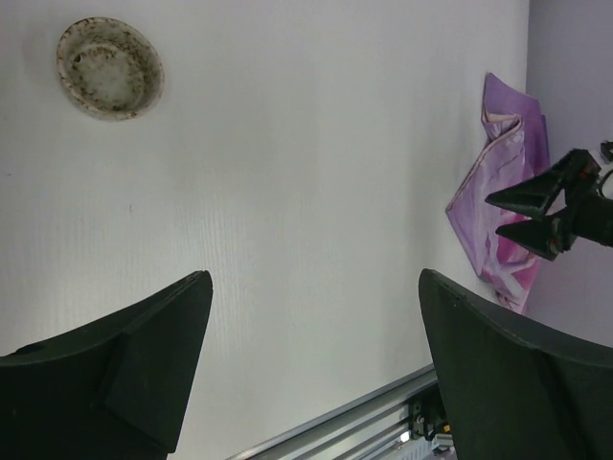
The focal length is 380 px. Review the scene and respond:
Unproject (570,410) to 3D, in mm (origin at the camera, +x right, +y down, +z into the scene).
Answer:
(42, 29, 60)

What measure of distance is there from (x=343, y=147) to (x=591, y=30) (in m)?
0.599

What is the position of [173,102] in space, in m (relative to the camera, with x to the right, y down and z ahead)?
(-0.125, -0.117, 0.338)

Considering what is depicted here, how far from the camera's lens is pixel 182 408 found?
0.387 ft

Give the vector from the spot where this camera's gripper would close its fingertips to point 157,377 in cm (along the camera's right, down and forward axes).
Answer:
(-4.2, 2.0, -5.0)

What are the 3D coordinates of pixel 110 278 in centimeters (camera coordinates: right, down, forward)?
(-17.2, 4.1, 31.9)

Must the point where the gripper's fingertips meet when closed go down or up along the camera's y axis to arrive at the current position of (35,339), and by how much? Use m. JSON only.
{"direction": "down", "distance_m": 0.067}

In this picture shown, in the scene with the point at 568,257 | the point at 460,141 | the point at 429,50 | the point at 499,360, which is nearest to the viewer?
the point at 499,360

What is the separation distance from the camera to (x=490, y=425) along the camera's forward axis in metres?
0.088

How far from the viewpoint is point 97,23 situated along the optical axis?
0.910 ft

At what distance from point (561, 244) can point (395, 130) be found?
26.3 centimetres

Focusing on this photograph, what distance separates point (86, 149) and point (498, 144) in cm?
64.8

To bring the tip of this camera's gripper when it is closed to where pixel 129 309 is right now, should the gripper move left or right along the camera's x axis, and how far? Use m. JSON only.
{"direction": "left", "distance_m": 0.051}

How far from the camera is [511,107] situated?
0.693m

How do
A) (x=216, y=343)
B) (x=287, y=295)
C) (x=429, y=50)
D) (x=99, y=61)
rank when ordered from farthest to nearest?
(x=429, y=50) → (x=287, y=295) → (x=216, y=343) → (x=99, y=61)

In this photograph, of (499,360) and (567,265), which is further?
(567,265)

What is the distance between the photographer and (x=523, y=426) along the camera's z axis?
2.91 inches

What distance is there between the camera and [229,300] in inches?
15.24

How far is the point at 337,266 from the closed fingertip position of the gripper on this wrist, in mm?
325

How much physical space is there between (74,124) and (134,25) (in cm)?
10.0

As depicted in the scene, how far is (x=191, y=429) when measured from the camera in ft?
1.223

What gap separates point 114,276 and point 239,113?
19.5cm

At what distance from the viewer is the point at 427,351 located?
609mm

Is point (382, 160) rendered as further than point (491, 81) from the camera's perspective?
No

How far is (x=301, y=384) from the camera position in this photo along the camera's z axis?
45.3 centimetres

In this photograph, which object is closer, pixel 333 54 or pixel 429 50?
pixel 333 54

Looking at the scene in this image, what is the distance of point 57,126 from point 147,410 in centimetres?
27.9
